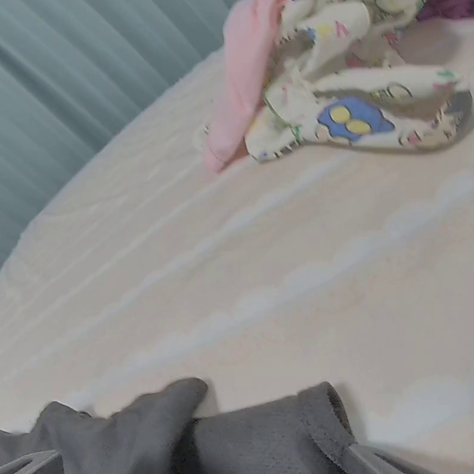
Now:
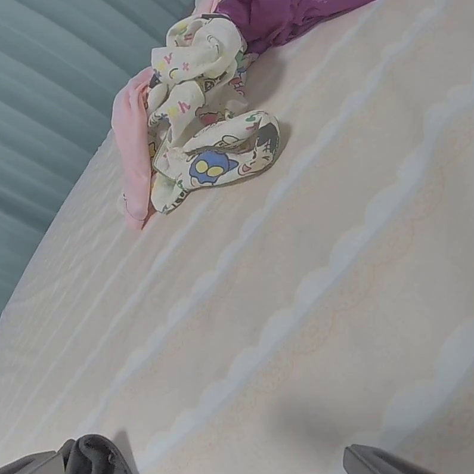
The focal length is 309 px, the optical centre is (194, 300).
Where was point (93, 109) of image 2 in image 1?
[186, 41]
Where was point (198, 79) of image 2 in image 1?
[368, 3]
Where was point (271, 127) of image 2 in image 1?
[467, 97]
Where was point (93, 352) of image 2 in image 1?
[113, 306]
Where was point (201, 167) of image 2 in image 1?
[340, 115]
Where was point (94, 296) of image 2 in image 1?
[133, 236]
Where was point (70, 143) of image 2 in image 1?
[151, 68]
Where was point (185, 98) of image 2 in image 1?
[345, 20]
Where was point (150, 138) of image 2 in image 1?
[270, 61]
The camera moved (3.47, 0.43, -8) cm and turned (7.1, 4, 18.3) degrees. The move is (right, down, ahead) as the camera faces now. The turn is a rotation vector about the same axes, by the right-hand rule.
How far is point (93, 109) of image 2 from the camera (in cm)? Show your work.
In image 1: (186, 41)
Lens distortion: too large to triangulate
Estimated depth ≈ 128.3 cm
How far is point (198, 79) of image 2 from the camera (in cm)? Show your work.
In image 1: (368, 3)
Lens distortion: too large to triangulate
Estimated depth ≈ 23.7 cm
